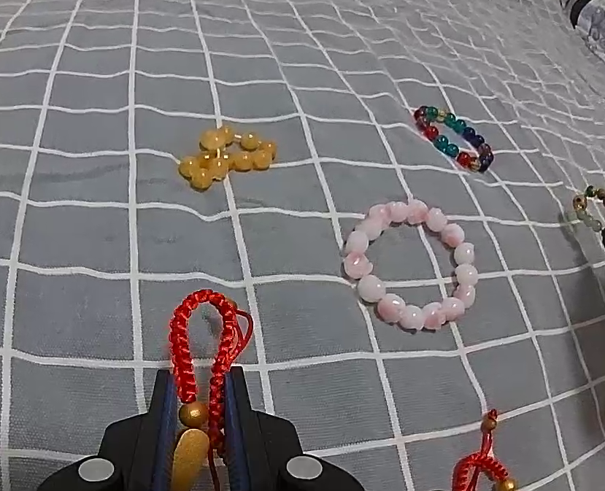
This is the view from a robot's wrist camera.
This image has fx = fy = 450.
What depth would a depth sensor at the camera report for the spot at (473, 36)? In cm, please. 52.9
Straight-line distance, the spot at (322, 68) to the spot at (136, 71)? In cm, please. 13.5
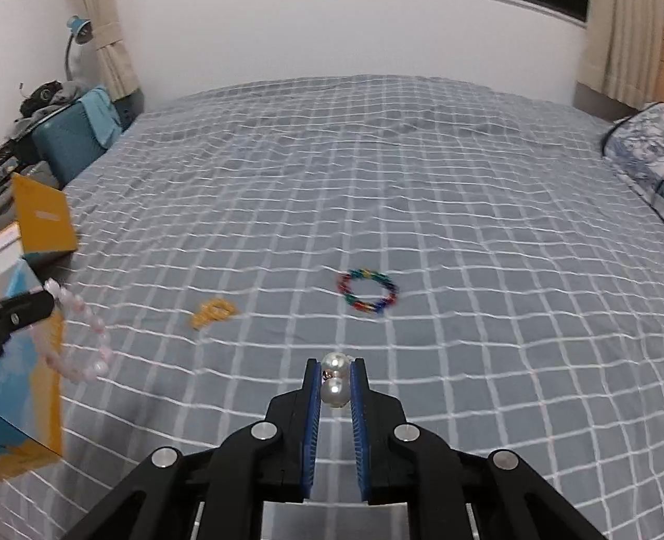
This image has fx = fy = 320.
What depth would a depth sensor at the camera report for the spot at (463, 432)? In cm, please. 23.1
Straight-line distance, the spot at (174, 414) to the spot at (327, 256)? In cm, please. 25.6
